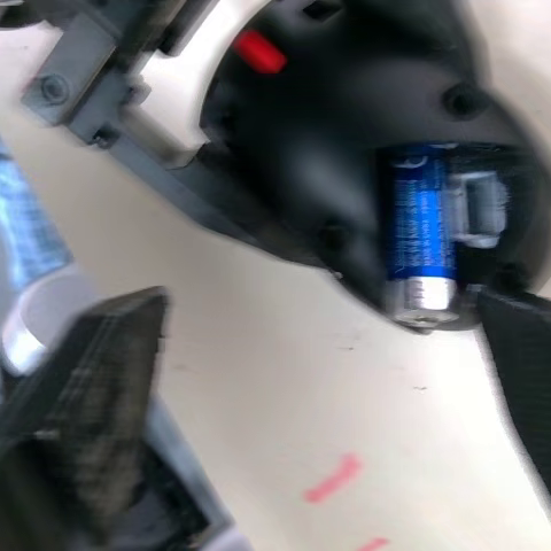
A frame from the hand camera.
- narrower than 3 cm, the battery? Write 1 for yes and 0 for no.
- 1
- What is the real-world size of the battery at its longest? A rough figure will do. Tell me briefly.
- Taking its longest dimension, the battery measures about 4 cm.
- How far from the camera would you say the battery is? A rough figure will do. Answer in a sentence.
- The distance from the camera to the battery comes out to 11 cm.
